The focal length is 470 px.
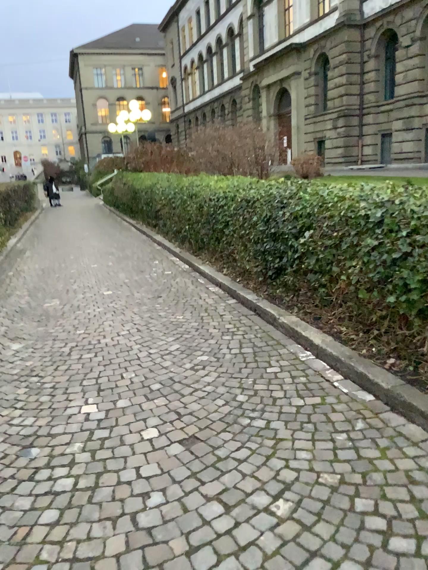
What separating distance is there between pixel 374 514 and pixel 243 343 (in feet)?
6.85

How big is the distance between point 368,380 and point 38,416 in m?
2.09

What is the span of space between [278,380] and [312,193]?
216 centimetres

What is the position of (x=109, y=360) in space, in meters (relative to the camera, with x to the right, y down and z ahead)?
(-0.82, 0.65, 3.71)

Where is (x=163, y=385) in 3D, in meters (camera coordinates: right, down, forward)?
(-0.34, 0.73, 3.22)

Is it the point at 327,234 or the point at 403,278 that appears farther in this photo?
the point at 327,234

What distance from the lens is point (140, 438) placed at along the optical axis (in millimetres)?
2584

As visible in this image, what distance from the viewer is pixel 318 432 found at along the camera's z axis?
252 centimetres

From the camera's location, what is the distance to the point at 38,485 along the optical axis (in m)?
2.26

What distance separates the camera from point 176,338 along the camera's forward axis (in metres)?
4.10

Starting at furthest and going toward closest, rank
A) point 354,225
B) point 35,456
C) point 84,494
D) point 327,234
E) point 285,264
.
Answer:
point 285,264
point 327,234
point 354,225
point 35,456
point 84,494

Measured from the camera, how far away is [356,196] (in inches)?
153

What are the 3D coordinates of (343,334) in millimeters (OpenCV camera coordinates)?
(1026, 436, 3713)

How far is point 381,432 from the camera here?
248cm

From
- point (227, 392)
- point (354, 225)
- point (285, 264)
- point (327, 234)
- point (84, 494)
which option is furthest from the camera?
point (285, 264)

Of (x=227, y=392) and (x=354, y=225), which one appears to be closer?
(x=227, y=392)

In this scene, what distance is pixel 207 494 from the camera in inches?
82.4

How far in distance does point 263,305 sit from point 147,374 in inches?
67.1

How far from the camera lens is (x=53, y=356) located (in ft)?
12.8

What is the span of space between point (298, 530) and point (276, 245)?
335 cm

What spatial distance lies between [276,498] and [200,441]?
0.60 meters

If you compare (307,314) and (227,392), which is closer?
(227,392)

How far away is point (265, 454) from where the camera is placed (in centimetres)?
235
